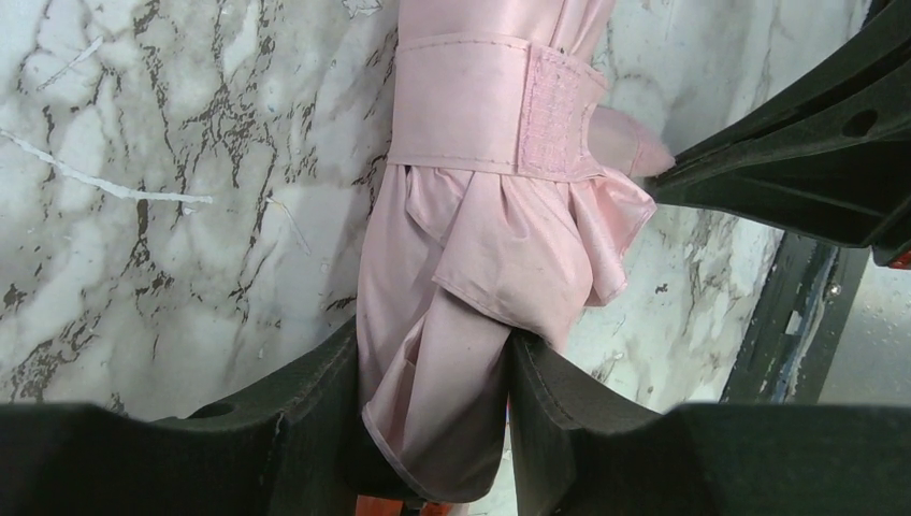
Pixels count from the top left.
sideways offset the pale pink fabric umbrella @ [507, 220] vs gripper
17 mm to the right

